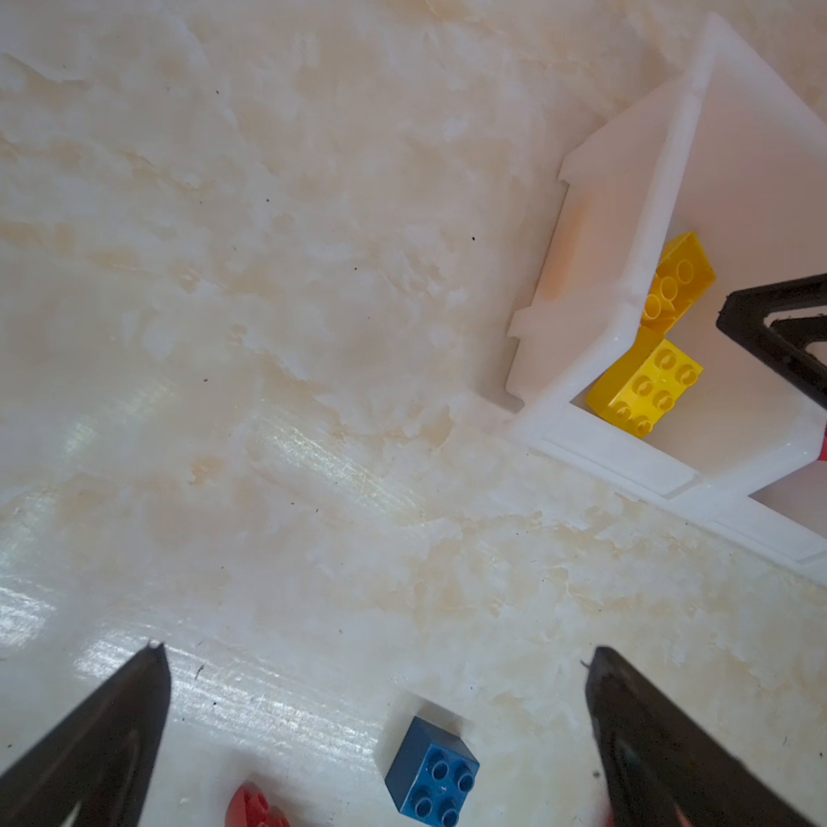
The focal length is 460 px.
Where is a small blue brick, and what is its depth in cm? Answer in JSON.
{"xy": [435, 768], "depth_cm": 21.8}
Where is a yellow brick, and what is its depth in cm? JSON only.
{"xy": [641, 386], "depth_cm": 24.2}
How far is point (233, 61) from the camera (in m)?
0.205
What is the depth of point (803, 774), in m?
0.339
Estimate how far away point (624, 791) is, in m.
0.082
